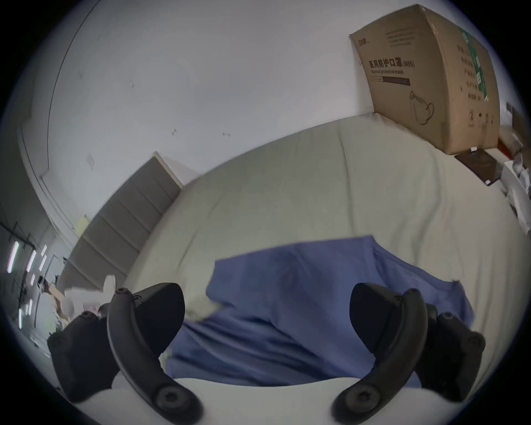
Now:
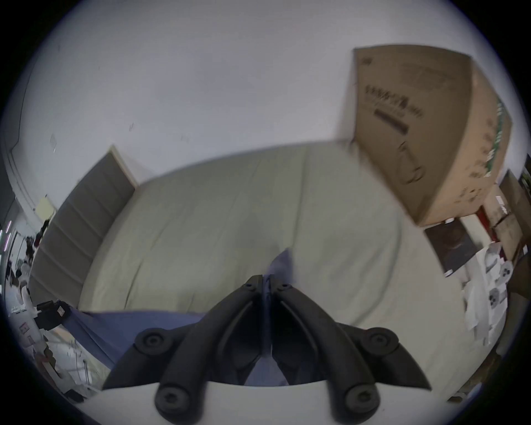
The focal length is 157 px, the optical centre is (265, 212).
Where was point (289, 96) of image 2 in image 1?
[311, 83]
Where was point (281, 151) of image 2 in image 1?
[315, 130]
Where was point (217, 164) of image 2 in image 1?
[259, 151]
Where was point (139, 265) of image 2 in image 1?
[192, 236]
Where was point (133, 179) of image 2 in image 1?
[178, 181]
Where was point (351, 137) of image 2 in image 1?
[372, 109]
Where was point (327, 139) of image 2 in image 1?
[353, 115]
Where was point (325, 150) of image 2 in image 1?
[353, 122]
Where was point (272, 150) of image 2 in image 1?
[307, 132]
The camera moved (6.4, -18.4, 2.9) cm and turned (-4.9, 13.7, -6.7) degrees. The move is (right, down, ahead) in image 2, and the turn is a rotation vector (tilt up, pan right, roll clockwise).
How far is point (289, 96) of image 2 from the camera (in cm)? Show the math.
In image 1: (311, 83)
Lens distortion: too large to triangulate
Depth by eye ≈ 59.7 cm
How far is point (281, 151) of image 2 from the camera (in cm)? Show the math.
In image 1: (315, 130)
Lens distortion: too large to triangulate
Depth by eye ≈ 72.2 cm
